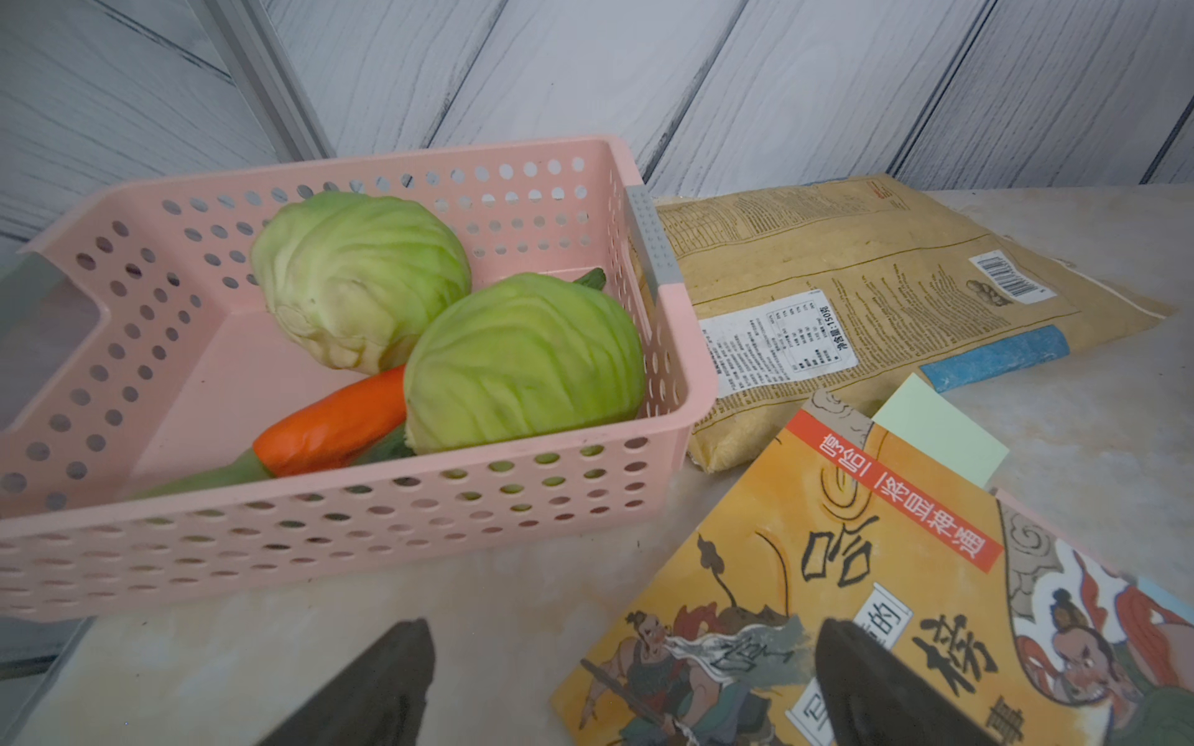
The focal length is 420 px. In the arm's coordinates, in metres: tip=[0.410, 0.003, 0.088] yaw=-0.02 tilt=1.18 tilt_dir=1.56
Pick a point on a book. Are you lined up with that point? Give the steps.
Book: at (840, 569)
Going straight down, the gripper lands at: (611, 675)
Gap right in the image ≈ 0.086 m
Gap up in the image ≈ 0.031 m
Image right, in the arm's axes = (cos(yaw), sin(yaw)) = (cos(-0.02), sin(-0.02)) = (1.000, -0.020)
Image up, in the arm's axes = (-sin(yaw), cos(yaw)) = (0.020, 1.000)
Move = gap right · image right + gap up · image up = 0.086 · (1.000, -0.020) + 0.031 · (0.020, 1.000) = (0.087, 0.029) m
Target = tip + move = (0.410, 0.003) + (0.087, 0.029) = (0.497, 0.032) m
Length of the move = √(0.087² + 0.029²) = 0.092 m
Lined up (within 0.02 m)? 0.092 ≥ 0.02, so no
